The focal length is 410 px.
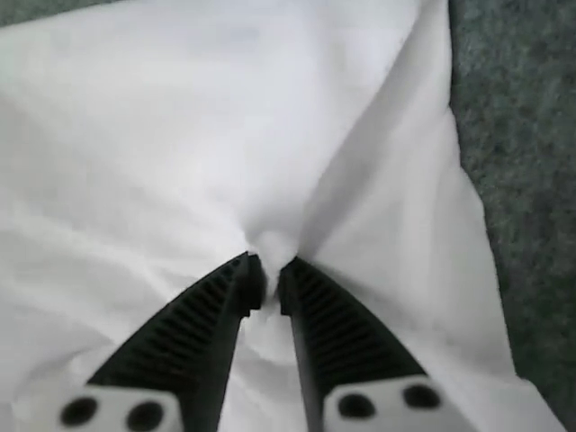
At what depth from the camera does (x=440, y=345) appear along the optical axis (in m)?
0.138

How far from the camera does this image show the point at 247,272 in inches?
4.94

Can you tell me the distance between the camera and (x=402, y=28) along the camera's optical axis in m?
0.111

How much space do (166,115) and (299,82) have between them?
0.144ft

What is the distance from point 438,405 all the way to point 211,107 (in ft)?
0.330

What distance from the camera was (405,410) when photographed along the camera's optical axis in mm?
73

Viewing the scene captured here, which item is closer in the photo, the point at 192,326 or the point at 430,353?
the point at 192,326

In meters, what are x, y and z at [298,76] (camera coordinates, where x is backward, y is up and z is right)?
(-0.121, 0.040, 0.005)

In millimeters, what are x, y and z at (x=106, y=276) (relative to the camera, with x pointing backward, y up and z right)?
(-150, -24, -64)

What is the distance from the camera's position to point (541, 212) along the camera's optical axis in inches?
4.82

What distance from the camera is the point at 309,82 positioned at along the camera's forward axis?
0.121 m

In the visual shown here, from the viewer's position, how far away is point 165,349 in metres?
0.088

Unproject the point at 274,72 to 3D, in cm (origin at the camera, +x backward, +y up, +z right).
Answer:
(-12.2, 4.1, -0.3)

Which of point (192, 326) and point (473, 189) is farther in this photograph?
point (473, 189)

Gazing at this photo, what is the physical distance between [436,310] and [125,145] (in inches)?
4.59

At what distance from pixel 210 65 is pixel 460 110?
0.075 metres

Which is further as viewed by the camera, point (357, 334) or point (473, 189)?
point (473, 189)

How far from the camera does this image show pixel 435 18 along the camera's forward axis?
0.358 feet

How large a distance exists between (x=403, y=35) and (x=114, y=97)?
0.089m

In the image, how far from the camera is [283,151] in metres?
0.129
